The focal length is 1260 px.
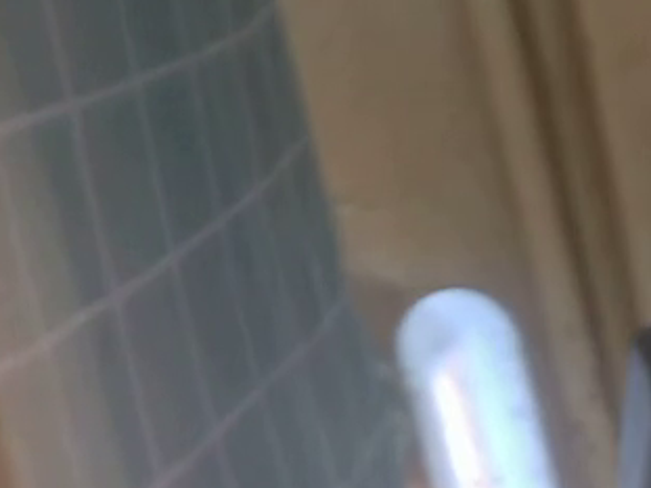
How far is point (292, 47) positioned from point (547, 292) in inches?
1.82

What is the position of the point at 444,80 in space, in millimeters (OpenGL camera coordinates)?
(15, 21, -158)

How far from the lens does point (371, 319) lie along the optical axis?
17.0cm

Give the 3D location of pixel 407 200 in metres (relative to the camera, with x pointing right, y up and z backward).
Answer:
(0.011, 0.006, -0.164)

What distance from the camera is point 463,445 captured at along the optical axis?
0.165 m

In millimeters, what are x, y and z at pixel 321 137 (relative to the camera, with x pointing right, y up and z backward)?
(-1, 14, -168)

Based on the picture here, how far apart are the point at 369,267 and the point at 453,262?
1.2cm

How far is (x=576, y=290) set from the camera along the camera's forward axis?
0.158m

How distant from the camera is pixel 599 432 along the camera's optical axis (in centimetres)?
16.1

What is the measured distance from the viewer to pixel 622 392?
159mm

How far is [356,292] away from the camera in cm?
17.1

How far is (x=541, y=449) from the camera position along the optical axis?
0.165 metres

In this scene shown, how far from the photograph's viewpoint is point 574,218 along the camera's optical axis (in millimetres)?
155

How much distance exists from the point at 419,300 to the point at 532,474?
2.7 cm

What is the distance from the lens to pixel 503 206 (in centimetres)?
15.9
